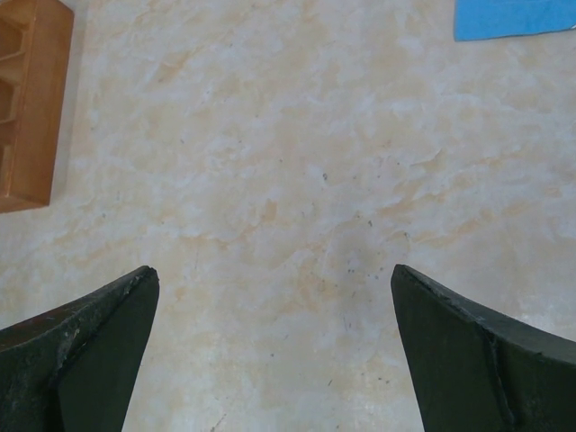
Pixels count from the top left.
Find the depth of pixel (28, 270). Use cm.
=> About 43.0cm.
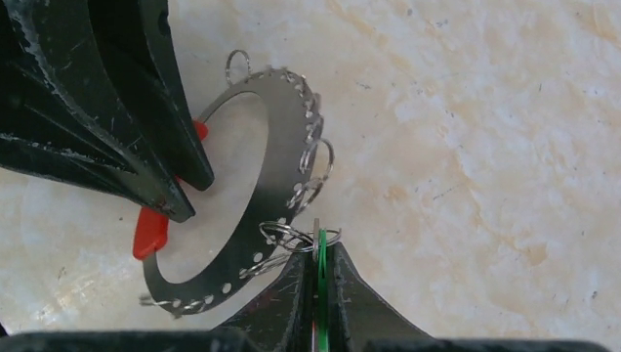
Find the depth of pixel (261, 94). Use cm.
=> About 25.0cm.
